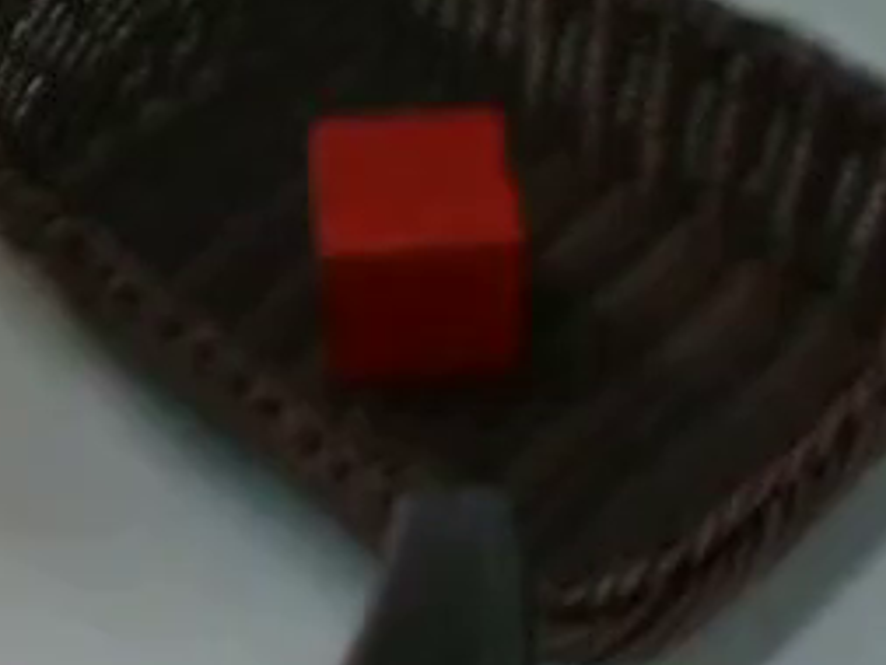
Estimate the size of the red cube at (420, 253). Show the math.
Actual size ≈ 6.7 cm
Endpoints: (408, 115), (432, 380)
Size in pixels = sqrt((432 - 408)^2 + (380 - 115)^2) = 266 px
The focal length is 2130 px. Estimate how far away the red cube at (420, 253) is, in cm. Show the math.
Distance from the camera = focal length * actual size / size in pixels = 2130 * 6.7 / 266 = 53.7 cm
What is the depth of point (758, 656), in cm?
48.9
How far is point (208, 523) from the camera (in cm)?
52.4
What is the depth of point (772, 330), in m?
0.550
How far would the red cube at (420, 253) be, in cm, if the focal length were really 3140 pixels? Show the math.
Distance from the camera = focal length * actual size / size in pixels = 3140 * 6.7 / 266 = 79.1 cm
